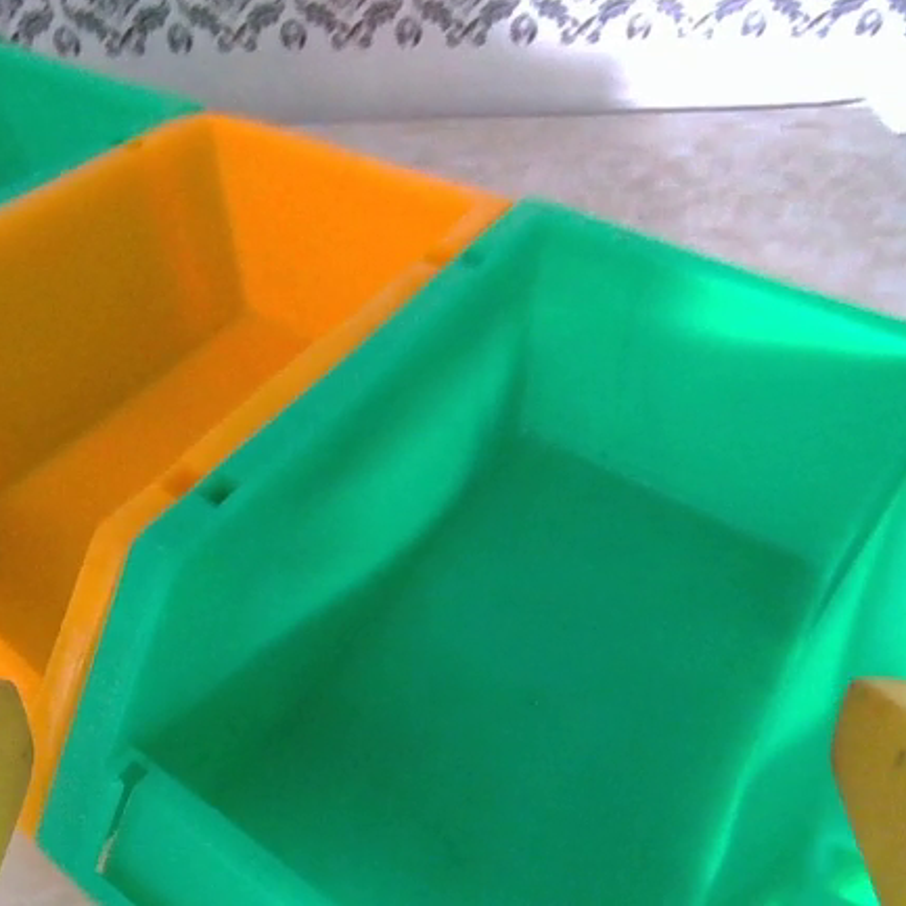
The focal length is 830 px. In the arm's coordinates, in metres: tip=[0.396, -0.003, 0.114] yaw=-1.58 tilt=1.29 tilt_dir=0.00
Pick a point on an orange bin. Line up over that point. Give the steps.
Orange bin: pixel (3, 398)
Where the gripper would land: below the picture
Offset right in the picture ≈ -0.127 m
Offset up in the picture ≈ 0.136 m
Picture right, in the arm's axes = (cos(yaw), sin(yaw)) = (cos(-1.58), sin(-1.58)) = (-0.009, -1.000)
Picture up, in the arm's axes = (-sin(yaw), cos(yaw)) = (1.000, -0.009)
Move = offset right × picture right + offset up × picture up = -0.127 × (-0.009, -1.000) + 0.136 × (1.000, -0.009) = (0.137, 0.126) m
Goal = tip + move = (0.396, -0.003) + (0.137, 0.126) = (0.533, 0.123) m
Distance to move = √(0.137² + 0.126²) = 0.186 m
Already lined up (within 0.02 m)? 0.186 ≥ 0.02, so no
